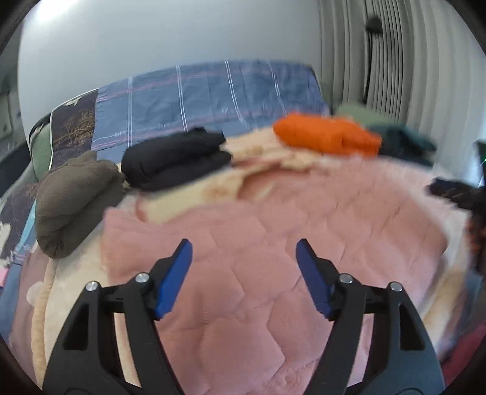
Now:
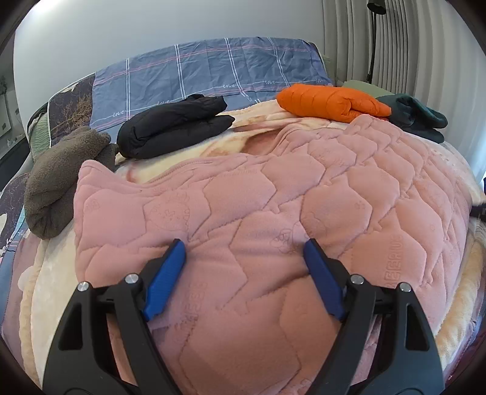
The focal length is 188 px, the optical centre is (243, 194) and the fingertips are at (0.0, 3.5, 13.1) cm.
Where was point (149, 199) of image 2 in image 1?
[165, 237]
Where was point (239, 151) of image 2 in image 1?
[237, 191]
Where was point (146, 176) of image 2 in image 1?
[154, 211]
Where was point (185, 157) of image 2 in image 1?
[189, 194]
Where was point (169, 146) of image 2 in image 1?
[172, 180]
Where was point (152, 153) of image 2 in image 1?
[158, 186]
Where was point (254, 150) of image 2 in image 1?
[250, 191]
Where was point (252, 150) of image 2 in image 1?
[249, 191]
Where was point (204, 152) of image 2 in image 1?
[205, 189]
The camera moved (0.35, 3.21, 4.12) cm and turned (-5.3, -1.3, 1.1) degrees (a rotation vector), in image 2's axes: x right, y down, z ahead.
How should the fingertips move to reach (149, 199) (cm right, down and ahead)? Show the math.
Match in image 1: (165, 237)
Lens distortion: too large to triangulate
Depth ~ 13.9 cm
Right of the camera ~ -7.5 cm
Down from the camera ~ 0.4 cm
From the fingertips = (right, down, depth) - fingertips = (-7.5, 0.4, 13.9) - (0.0, 3.5, 13.1) = (-7.5, -3.1, 0.8) cm
Between the fingers? no
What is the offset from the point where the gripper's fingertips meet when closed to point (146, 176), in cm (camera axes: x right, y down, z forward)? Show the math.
Match in image 1: (154, 211)
Lens distortion: too large to triangulate
Depth ~ 27.4 cm
Right of the camera ~ -15.6 cm
Down from the camera ~ -2.8 cm
From the fingertips = (right, down, depth) - fingertips = (-15.6, -2.8, 27.4) - (0.0, 3.5, 13.1) = (-15.6, -6.3, 14.3) cm
Between the fingers? no
